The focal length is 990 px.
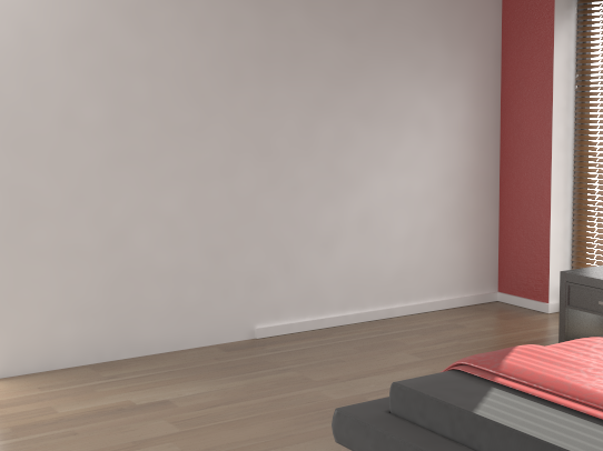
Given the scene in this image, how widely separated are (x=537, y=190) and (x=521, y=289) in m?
0.70

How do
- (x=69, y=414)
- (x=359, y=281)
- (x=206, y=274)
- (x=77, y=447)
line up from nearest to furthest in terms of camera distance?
(x=77, y=447), (x=69, y=414), (x=206, y=274), (x=359, y=281)

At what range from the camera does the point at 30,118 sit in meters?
5.06

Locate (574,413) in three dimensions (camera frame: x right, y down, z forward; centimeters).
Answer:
(95, 66, 337)

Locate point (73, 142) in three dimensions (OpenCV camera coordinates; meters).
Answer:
(-1.16, -0.43, 5.18)

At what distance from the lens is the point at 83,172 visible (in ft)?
17.2

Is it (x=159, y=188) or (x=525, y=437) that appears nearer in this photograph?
(x=525, y=437)

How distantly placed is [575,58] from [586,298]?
68.1 inches

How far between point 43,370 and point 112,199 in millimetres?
942

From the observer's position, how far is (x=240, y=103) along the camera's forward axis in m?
5.64

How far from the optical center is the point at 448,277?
6.56m

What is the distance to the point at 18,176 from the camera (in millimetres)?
5063

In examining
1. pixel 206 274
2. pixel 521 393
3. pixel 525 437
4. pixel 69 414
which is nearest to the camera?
pixel 525 437

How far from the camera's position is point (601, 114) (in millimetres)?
6106

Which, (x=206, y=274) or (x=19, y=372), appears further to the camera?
(x=206, y=274)

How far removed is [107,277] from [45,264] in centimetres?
33

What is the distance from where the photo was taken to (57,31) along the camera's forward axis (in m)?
5.08

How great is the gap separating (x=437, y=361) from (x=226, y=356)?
3.78 ft

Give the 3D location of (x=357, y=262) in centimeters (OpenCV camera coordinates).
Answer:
(35, 23, 617)

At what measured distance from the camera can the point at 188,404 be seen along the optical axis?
4619mm

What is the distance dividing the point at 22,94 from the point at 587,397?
3137 millimetres

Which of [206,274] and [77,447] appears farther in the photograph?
[206,274]

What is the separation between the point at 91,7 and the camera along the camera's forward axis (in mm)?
5152
